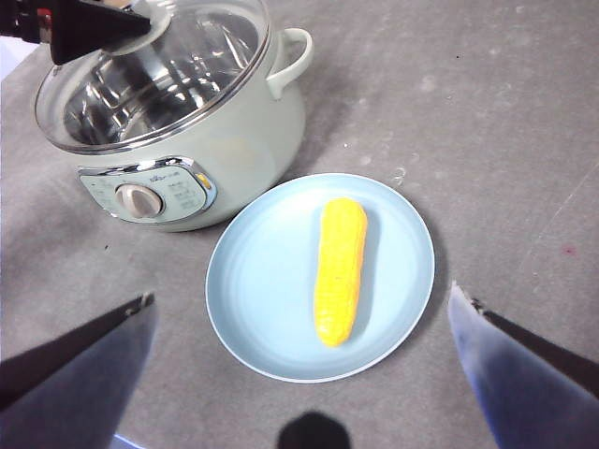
[request] how far apart pixel (17,361) and the light-blue plate @ (254,280)
[reply] 12.1 in.
[request] Locate the yellow corn with one point.
[reply] (341,269)
